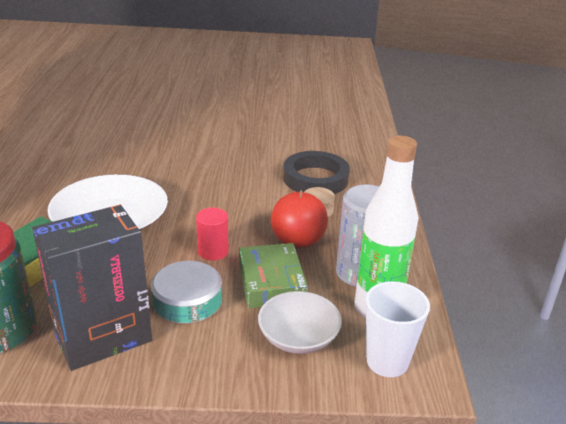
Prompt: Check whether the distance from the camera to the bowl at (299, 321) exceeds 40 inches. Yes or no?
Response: no

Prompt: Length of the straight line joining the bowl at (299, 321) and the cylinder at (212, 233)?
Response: Just about 6.7 inches.

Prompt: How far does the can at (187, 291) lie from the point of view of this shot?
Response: Roughly 30.5 inches.

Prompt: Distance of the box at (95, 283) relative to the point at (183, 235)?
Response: Just about 10.5 inches.

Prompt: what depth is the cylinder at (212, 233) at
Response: Depth: 33.8 inches.

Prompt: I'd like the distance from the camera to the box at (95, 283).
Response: Around 26.4 inches.

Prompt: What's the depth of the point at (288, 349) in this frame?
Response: About 28.2 inches.

